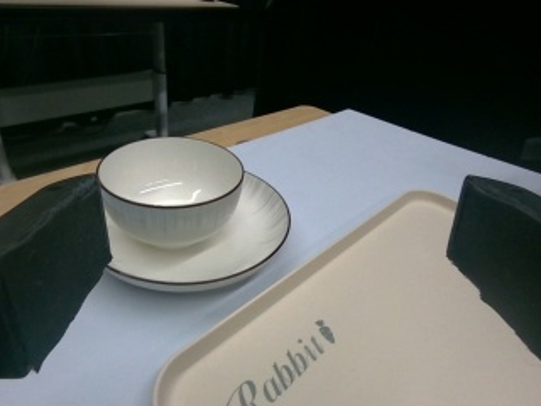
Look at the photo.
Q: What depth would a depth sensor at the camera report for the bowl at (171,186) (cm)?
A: 35.1 centimetres
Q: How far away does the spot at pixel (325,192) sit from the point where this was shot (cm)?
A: 43.5 centimetres
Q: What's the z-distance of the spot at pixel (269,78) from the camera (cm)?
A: 139.5 centimetres
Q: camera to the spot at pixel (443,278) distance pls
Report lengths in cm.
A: 33.0 centimetres
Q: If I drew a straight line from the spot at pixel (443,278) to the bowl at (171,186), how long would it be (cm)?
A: 26.3 centimetres
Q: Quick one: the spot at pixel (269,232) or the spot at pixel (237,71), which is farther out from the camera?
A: the spot at pixel (237,71)
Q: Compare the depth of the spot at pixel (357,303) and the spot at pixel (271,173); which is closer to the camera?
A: the spot at pixel (357,303)
